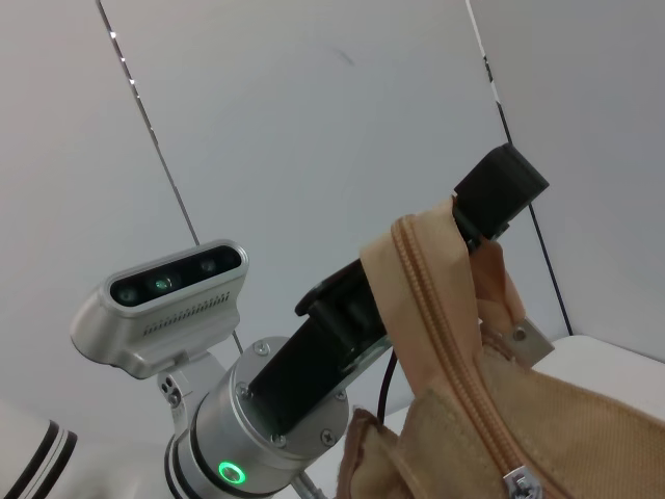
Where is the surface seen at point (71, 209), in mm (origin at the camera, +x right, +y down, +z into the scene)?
(-292, -45, 690)

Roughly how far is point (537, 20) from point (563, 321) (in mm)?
386

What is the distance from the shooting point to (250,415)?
0.737 ft

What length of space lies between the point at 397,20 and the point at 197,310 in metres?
0.575

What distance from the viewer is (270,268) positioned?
0.748 m

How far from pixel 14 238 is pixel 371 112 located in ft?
1.387

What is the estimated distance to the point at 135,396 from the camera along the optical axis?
0.726 m

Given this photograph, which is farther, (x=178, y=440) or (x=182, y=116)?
(x=182, y=116)

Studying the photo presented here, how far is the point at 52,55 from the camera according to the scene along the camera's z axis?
670mm

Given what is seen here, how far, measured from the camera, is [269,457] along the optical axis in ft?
0.753

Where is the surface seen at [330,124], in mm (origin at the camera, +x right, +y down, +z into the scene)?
(-10, -151, 747)

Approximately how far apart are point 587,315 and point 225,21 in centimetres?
55.9

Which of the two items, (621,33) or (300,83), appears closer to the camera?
(621,33)

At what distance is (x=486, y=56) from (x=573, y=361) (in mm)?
388

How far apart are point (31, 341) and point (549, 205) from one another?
0.622 m

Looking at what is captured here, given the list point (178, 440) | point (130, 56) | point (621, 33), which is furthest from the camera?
point (130, 56)

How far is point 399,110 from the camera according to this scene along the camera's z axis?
0.764m

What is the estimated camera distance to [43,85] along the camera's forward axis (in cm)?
67.2

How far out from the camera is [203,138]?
715mm

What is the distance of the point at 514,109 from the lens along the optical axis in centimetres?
77.1

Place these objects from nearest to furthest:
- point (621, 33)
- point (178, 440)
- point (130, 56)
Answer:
point (178, 440) < point (621, 33) < point (130, 56)

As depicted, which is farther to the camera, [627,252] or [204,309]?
[627,252]

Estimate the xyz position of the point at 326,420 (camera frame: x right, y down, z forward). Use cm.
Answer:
(-0.5, 6.4, 24.0)
